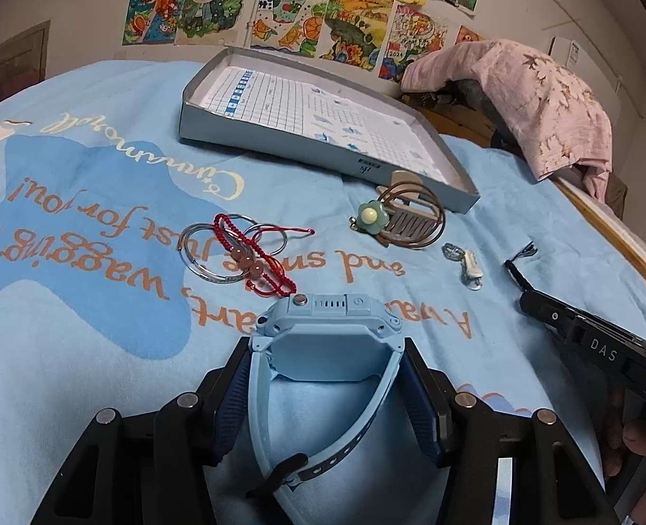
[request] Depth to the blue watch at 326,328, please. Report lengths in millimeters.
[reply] Around 95 mm.
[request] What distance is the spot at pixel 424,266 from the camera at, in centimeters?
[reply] Around 20.4 cm.
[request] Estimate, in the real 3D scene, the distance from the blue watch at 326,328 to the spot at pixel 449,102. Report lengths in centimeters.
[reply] Around 108.1 cm.
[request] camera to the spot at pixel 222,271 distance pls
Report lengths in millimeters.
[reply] Around 145 mm.
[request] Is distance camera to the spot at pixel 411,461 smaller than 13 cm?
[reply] Yes.
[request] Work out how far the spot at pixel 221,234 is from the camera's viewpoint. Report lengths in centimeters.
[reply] Around 17.0 cm.
